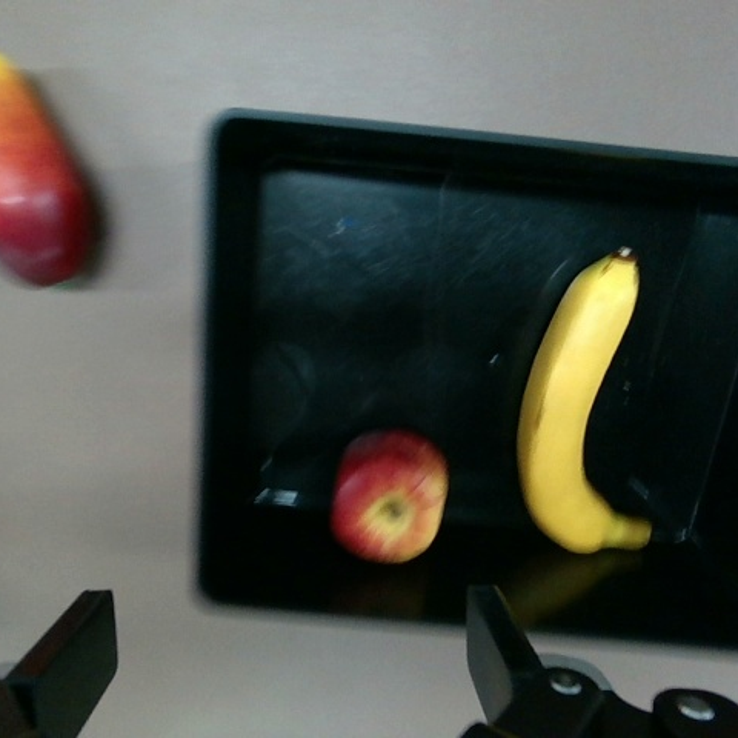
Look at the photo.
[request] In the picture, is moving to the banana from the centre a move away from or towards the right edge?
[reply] Towards
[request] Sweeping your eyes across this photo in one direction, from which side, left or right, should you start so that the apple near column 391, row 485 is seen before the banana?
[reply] Left
